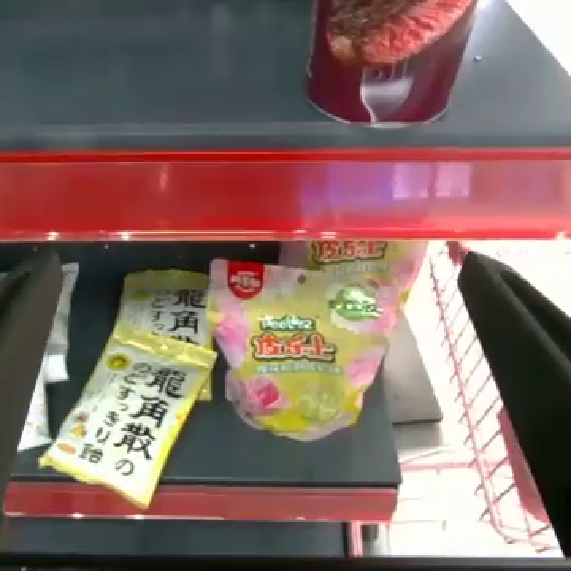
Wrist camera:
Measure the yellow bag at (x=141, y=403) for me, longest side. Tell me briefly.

About 18.3 cm.

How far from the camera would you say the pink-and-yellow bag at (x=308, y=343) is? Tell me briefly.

I'd estimate 49.4 cm.

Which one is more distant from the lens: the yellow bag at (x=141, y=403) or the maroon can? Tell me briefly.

The yellow bag is further away.

